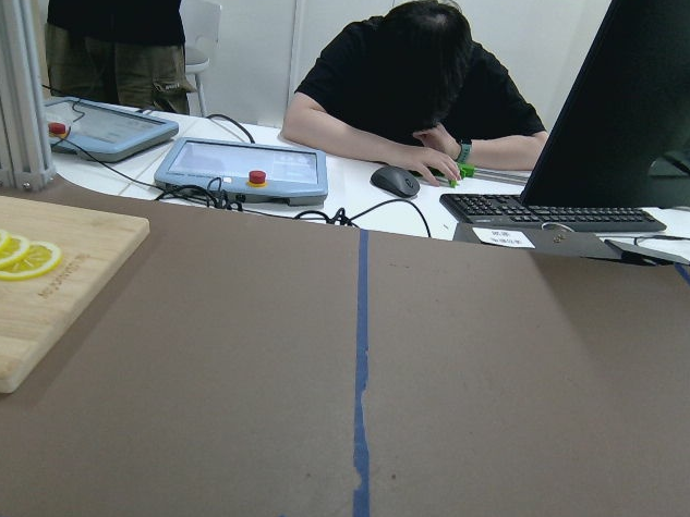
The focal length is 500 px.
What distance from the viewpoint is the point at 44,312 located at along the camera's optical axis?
0.385 metres

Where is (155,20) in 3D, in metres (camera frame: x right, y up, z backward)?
(-0.539, 0.679, -1.427)

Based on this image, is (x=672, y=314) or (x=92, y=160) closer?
(x=672, y=314)

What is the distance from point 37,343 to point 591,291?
0.539 metres

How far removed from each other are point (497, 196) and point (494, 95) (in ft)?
1.047

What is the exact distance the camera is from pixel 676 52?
1.897 ft

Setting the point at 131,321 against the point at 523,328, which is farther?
the point at 523,328

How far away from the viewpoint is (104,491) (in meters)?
0.292

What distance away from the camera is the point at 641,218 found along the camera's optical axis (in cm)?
100.9

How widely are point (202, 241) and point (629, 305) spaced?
18.51 inches

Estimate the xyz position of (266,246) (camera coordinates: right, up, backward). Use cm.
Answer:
(-8.6, 1.3, -55.0)

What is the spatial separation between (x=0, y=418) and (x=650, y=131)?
73.6 cm

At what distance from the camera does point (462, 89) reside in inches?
46.16

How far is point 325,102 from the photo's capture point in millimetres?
1151

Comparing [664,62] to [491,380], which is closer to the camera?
[491,380]

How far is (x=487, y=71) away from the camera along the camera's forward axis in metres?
1.169

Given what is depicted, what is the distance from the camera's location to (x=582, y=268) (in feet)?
2.004

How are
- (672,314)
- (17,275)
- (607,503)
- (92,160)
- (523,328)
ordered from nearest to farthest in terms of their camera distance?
1. (607,503)
2. (17,275)
3. (523,328)
4. (672,314)
5. (92,160)

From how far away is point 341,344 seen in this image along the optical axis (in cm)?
43.1

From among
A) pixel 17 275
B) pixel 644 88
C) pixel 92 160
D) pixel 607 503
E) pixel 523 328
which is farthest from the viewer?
pixel 92 160

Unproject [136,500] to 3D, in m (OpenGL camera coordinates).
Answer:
(-0.120, -0.139, -0.290)

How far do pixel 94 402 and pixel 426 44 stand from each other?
0.910 metres

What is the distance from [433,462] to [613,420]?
16.3 cm
